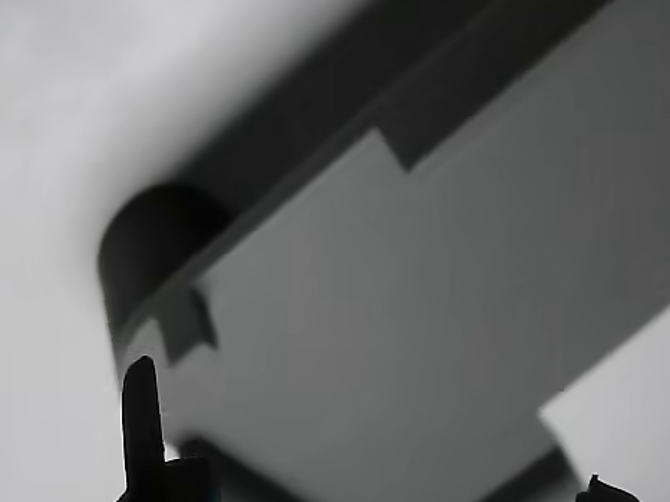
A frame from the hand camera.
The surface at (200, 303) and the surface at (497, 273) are 4in apart.
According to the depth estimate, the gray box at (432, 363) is 12in from the camera.
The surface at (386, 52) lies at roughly 12in from the camera.
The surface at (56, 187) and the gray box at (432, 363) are 5in apart.
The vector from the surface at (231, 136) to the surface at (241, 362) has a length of 3in.
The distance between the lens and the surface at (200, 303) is 10in.
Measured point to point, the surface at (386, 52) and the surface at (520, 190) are 2in apart.
